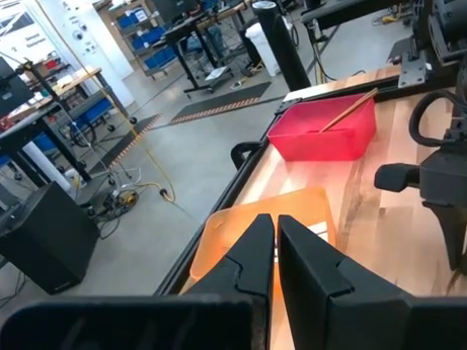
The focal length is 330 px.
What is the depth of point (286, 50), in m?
1.94
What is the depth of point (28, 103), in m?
3.24
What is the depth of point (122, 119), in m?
5.35
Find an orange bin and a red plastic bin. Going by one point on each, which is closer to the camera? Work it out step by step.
Orange bin: at (304, 203), depth ~ 46.9 cm
Red plastic bin: at (339, 144), depth ~ 56.7 cm
Depths: 46.9 < 56.7
Answer: orange bin
